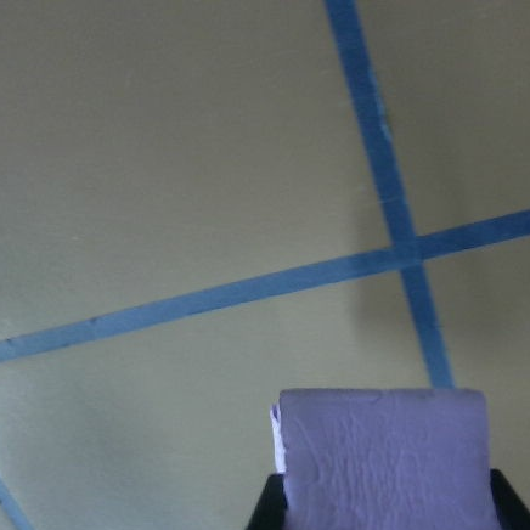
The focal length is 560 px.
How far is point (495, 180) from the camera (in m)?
0.203
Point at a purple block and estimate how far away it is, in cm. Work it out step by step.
Position in the image: (388, 489)
Edges: (285, 486), (489, 486)
Apparent size = 489 - 285 = 204 px
Physical size ≈ 5.4 cm
Depth = focal length · physical size / apparent size = 560 · 5.4 / 204 = 14.8 cm
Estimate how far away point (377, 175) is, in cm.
20.7
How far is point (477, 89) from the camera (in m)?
0.192
